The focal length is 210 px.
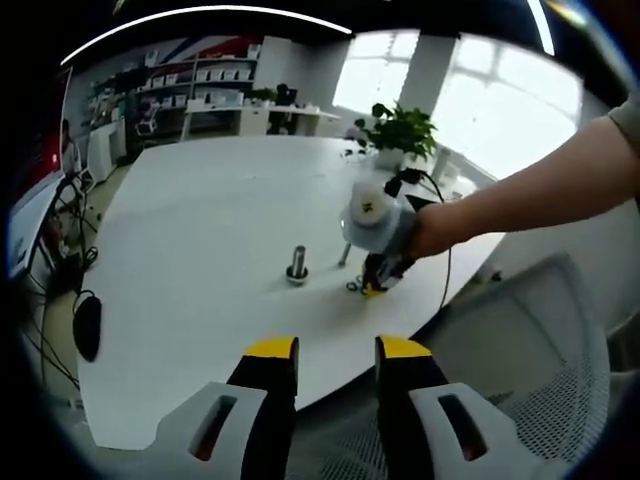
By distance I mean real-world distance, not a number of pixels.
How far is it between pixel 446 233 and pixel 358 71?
15.165ft

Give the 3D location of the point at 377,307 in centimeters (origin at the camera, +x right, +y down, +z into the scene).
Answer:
(7.6, 10.8, 34.3)

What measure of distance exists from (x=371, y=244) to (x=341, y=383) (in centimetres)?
18.3

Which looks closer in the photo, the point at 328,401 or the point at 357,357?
the point at 328,401

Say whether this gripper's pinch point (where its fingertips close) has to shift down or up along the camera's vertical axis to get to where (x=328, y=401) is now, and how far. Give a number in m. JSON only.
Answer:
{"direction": "down", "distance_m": 0.144}

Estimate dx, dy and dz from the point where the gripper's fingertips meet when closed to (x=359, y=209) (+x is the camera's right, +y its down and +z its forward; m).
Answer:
(0.030, -0.085, 0.086)

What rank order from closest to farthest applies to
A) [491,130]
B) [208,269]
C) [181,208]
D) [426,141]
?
[208,269] → [181,208] → [426,141] → [491,130]

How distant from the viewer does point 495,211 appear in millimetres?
190

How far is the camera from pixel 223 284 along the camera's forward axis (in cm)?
30.4

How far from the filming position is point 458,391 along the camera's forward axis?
51 millimetres

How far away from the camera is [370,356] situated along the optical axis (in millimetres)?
269

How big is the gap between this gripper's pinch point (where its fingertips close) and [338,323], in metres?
0.193

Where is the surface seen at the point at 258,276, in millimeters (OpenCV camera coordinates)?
(-124, 54, 337)

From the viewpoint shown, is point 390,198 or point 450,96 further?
point 450,96

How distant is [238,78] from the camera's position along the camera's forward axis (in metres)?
3.491

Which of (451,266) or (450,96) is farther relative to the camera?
(450,96)

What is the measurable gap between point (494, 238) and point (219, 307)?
998mm

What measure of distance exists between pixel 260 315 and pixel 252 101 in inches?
151.96

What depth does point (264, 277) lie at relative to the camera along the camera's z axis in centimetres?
33.9

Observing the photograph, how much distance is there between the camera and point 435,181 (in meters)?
1.134

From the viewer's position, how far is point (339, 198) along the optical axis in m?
0.623

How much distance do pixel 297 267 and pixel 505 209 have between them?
0.300m

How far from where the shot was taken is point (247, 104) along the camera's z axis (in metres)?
2.792

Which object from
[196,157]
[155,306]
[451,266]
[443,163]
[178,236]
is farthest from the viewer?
[443,163]

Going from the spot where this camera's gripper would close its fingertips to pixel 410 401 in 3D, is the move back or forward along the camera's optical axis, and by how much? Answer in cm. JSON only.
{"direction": "back", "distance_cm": 7.2}

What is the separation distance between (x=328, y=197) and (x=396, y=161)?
612 mm

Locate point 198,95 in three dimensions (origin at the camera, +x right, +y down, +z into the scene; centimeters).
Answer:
(-320.9, -355.3, 336.4)
